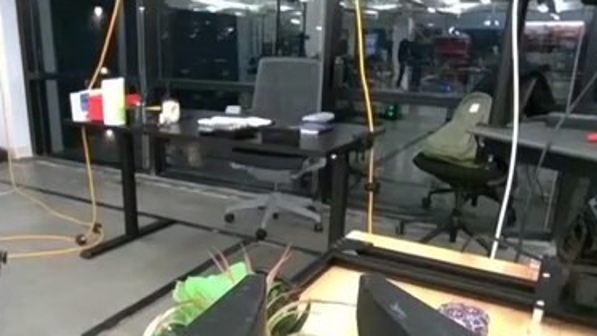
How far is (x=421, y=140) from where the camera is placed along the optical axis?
12.122 feet

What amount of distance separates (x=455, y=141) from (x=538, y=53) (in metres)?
0.783

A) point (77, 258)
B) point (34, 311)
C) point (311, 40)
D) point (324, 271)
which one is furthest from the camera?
point (311, 40)

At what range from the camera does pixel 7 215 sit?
348.9 cm

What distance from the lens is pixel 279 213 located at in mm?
3735

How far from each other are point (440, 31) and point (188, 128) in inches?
77.71

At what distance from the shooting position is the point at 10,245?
2979 millimetres

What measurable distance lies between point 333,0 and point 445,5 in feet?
2.450

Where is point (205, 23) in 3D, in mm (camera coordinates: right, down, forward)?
(-730, -1117, 4075)

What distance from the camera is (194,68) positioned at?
4155 mm

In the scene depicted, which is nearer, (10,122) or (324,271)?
(324,271)

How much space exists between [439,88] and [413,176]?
63.2 centimetres

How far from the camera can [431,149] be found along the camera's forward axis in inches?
128.45

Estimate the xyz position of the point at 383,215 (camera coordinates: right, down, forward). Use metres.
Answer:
(0.581, 0.335, 3.643)

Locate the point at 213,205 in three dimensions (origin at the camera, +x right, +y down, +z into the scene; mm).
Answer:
(-649, 289, 3888)

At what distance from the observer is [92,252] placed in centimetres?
294.1

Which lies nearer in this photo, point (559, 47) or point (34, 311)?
point (34, 311)

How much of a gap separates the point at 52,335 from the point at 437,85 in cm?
288.2

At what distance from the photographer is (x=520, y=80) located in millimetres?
3103

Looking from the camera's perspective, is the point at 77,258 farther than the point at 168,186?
No

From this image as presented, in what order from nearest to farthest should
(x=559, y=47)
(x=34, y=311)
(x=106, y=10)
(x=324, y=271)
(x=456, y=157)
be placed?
(x=324, y=271) < (x=34, y=311) < (x=456, y=157) < (x=559, y=47) < (x=106, y=10)

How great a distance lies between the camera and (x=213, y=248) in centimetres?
307.7

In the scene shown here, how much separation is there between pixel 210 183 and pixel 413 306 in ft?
14.272
